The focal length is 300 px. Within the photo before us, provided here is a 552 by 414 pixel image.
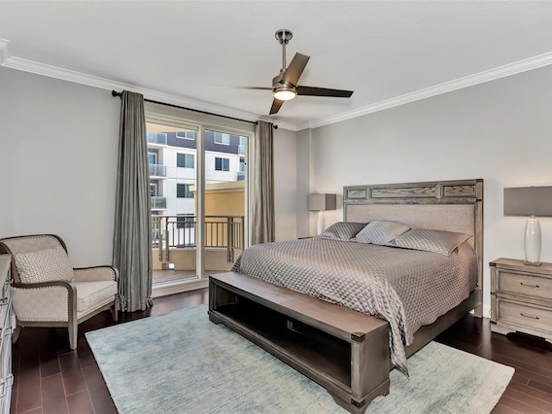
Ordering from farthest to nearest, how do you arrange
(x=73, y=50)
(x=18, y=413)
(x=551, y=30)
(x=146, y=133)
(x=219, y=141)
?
(x=219, y=141) → (x=146, y=133) → (x=73, y=50) → (x=551, y=30) → (x=18, y=413)

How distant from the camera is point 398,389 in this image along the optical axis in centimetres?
218

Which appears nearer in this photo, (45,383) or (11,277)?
(45,383)

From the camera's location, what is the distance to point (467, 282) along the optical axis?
327 centimetres

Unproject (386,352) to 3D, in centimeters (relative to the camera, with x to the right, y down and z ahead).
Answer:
(77, 101, 209)

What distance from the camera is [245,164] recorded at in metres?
5.63

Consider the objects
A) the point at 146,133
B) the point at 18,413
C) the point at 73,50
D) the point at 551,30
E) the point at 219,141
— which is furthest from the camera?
the point at 219,141

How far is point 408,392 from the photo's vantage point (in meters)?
2.14

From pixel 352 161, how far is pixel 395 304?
3.38 metres

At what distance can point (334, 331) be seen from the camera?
6.75ft

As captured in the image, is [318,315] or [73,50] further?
[73,50]

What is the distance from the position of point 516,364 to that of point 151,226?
427cm

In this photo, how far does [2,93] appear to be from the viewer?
11.1ft

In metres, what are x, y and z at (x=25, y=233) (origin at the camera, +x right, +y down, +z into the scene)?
(-2.78, 0.30, 3.51)

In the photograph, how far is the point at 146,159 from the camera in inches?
164

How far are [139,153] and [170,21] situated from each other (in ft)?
6.24

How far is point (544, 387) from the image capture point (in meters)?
2.16

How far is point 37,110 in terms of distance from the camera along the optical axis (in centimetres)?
358

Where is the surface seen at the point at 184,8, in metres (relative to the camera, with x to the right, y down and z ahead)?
(-0.73, -1.59, 2.46)

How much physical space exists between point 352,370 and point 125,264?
10.5 ft

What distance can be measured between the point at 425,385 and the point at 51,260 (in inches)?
143

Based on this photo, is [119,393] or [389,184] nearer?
[119,393]

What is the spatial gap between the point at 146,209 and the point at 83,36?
80.6 inches
